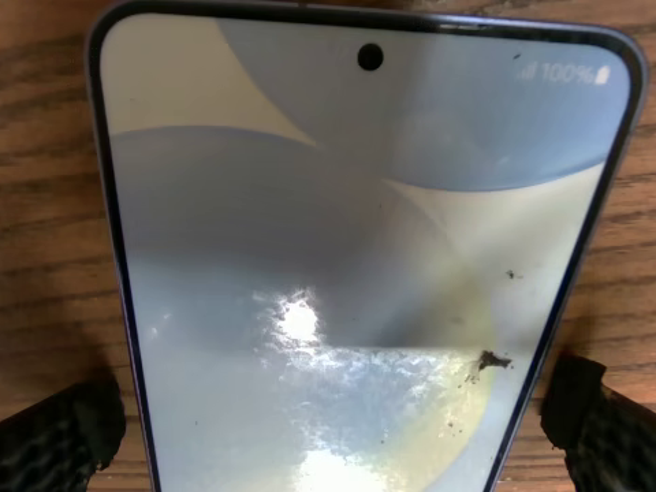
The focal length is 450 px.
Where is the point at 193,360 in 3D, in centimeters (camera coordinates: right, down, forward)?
(-2.6, 2.2, 8.4)

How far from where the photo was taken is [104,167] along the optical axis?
6.8 centimetres

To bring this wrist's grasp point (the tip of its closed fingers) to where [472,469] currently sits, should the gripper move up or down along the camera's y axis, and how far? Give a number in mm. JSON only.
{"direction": "down", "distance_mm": 18}

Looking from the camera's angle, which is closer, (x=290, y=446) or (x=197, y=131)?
(x=197, y=131)

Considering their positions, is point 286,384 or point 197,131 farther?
point 286,384

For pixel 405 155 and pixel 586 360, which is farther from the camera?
pixel 586 360

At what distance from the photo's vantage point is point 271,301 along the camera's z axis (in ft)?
0.26

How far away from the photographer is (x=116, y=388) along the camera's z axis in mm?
91

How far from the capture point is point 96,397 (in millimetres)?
82

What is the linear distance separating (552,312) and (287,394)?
53 mm

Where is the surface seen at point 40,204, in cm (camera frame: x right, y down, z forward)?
(-5.0, -0.7, 7.5)

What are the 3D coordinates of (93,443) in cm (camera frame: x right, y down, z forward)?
(-4.5, 3.8, 8.3)

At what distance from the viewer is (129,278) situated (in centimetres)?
7.6

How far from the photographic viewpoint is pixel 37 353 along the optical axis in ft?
0.29

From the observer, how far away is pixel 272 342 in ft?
0.27

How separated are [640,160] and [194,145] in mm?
73

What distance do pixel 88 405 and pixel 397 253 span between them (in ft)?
0.20

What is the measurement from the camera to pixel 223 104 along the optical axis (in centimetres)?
6.3

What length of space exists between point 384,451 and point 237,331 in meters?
0.04

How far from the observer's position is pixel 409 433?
9.5cm

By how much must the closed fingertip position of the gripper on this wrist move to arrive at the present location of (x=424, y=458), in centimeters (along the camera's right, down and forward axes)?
(2.5, 1.4, 0.5)

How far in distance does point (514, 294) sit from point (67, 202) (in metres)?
0.08

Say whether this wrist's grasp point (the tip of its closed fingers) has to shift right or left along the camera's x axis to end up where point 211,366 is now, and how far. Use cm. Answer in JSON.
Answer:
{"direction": "left", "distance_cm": 1.9}

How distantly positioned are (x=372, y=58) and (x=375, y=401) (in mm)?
64

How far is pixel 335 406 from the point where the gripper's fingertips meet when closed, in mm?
7
